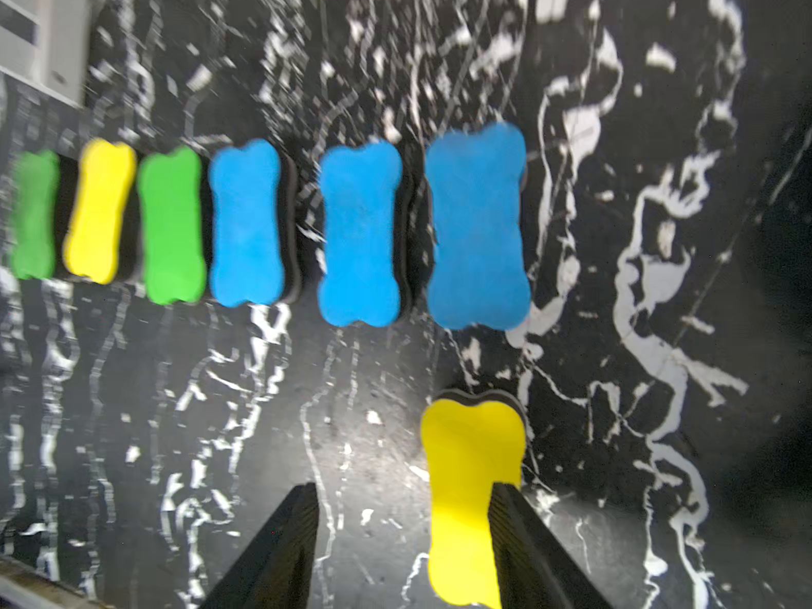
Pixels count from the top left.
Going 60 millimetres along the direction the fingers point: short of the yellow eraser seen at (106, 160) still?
yes
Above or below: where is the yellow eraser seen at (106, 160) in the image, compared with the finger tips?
The yellow eraser seen at (106, 160) appears above the finger tips in the image.
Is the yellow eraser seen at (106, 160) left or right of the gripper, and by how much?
For the yellow eraser seen at (106, 160): 168 millimetres to the left.
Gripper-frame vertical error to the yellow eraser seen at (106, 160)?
The TCP, moving up or down in the tool frame to center on the yellow eraser seen at (106, 160), needs to go 69 millimetres up.
